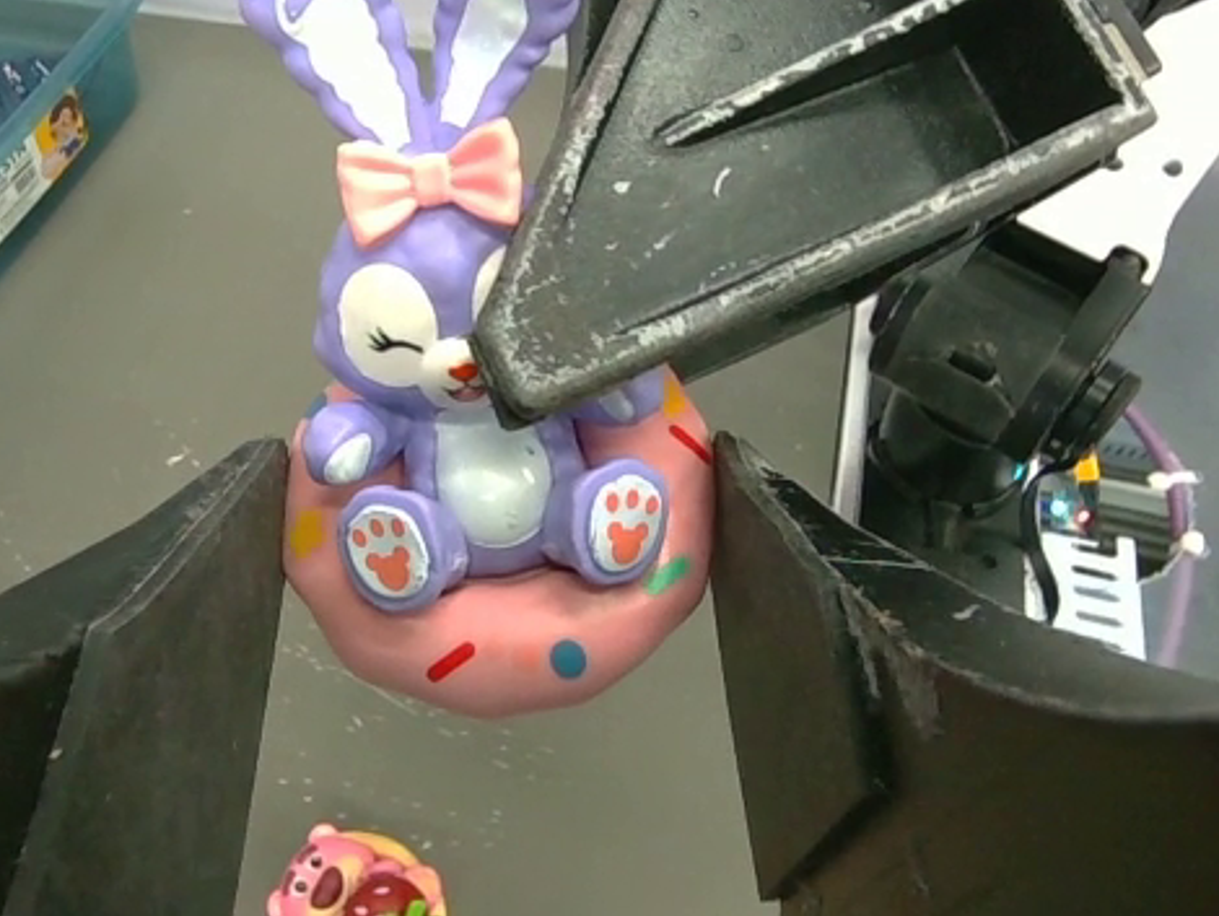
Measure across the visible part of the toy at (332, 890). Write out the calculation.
Physical size ≈ 6.1 cm
Endpoints: (273, 890), (442, 890)
Size in the image = 442 − 273 = 169 px
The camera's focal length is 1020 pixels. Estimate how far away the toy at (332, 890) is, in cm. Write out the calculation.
Distance from the camera = focal length × physical size / size in the image = 1020 × 6.1 / 169 = 36.8 cm
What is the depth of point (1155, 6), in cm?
16.8
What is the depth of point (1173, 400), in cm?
48.6
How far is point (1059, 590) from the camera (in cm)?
42.3
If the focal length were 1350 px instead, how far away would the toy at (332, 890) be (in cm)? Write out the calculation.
Distance from the camera = focal length × physical size / size in the image = 1350 × 6.1 / 169 = 48.7 cm
